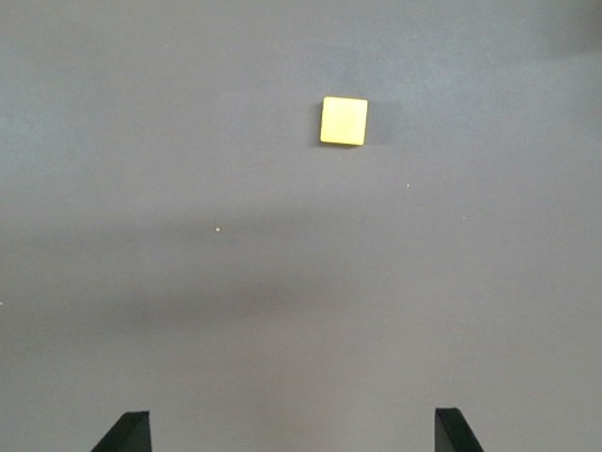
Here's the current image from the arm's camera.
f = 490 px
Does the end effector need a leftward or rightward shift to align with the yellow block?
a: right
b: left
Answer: a
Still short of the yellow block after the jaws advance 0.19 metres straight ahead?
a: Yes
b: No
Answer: a
